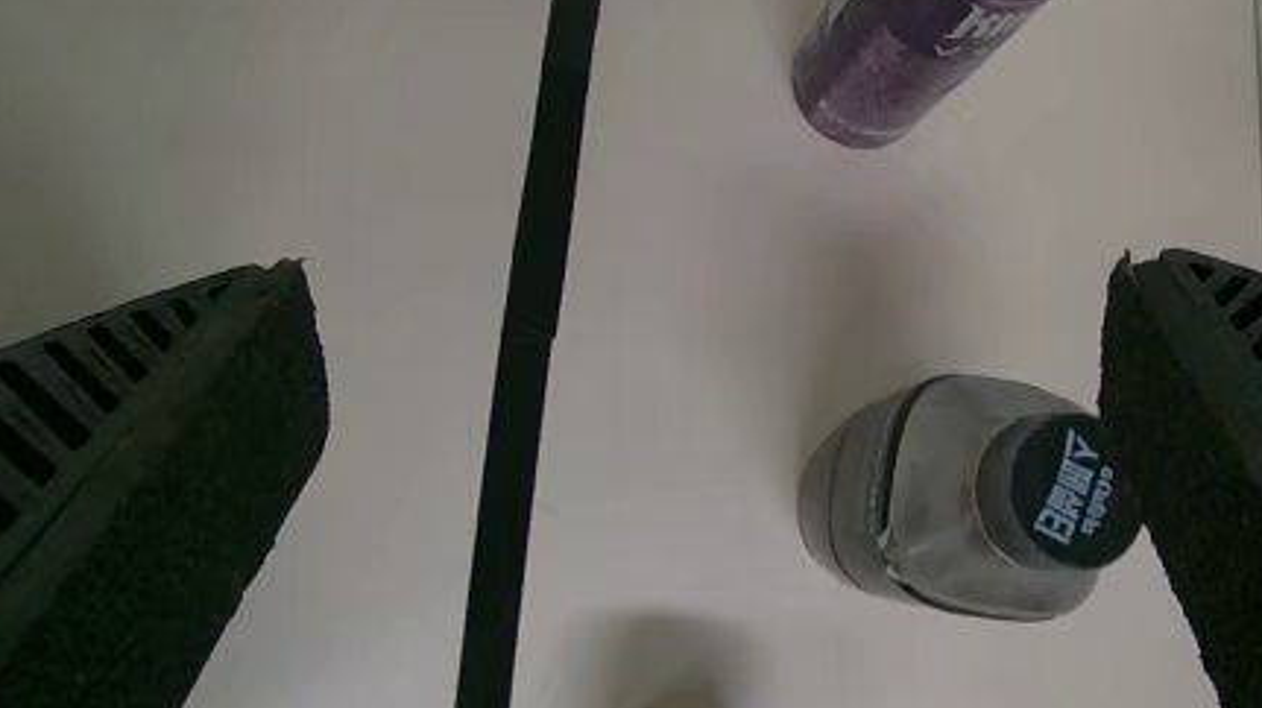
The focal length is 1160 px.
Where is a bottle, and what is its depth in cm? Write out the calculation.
Location: (973, 495)
Opposite edges: (946, 610), (998, 382)
Apparent size = √((998 − 946)² + (610 − 382)²) = 234 px
True size ≈ 6.4 cm
Depth = focal length × true size / apparent size = 1160 × 6.4 / 234 = 31.7 cm
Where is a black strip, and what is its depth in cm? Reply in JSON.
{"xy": [543, 232], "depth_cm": 43.3}
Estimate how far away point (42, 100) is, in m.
0.402
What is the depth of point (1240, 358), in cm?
9.0
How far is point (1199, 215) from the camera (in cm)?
50.6
